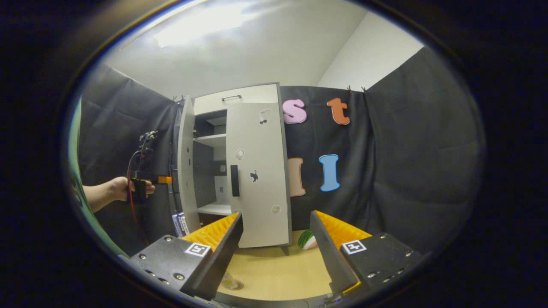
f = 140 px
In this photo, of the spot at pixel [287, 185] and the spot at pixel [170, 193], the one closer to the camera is the spot at pixel [287, 185].
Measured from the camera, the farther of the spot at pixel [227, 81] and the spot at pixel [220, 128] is the spot at pixel [227, 81].
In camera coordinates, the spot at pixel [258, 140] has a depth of 63.6 centimeters.
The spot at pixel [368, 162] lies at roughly 95.6 centimeters from the camera.
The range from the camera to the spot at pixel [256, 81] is 234.5 centimeters.
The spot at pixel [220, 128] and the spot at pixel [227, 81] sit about 196.3 centimeters from each other.
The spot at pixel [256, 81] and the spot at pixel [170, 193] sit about 257.9 centimeters from each other.
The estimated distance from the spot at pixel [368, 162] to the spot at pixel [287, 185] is 81.5 centimeters.
